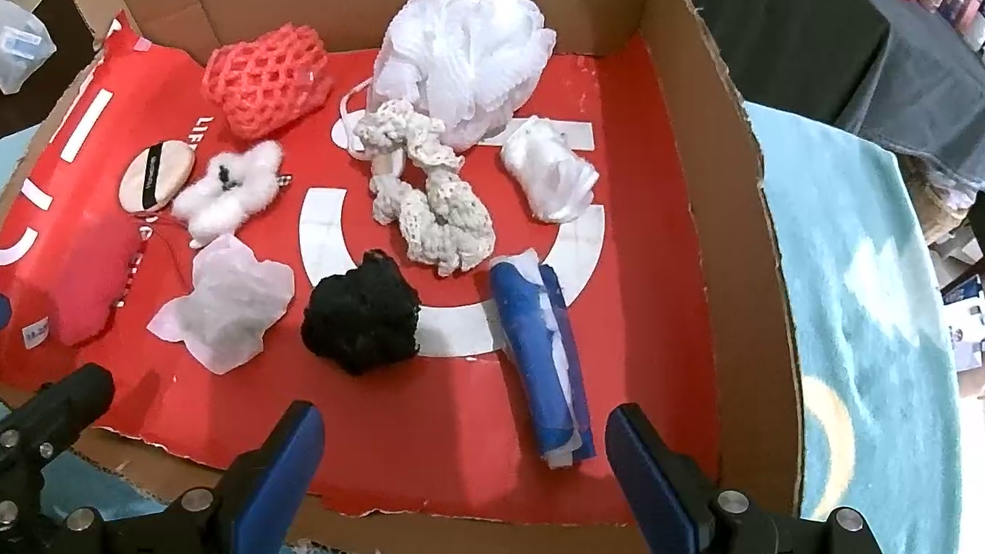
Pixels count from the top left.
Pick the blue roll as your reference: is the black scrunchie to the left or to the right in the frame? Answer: left
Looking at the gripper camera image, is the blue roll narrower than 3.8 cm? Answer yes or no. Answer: yes
